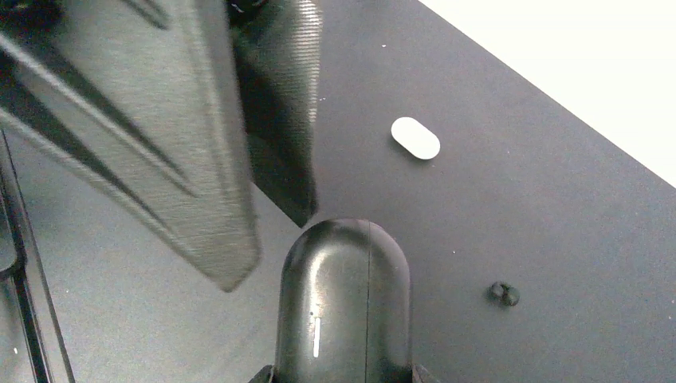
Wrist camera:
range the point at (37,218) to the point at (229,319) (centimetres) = 20.3
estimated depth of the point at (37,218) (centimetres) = 31.3
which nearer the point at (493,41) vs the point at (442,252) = point at (442,252)
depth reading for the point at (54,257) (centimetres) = 29.5
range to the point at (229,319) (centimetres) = 28.9
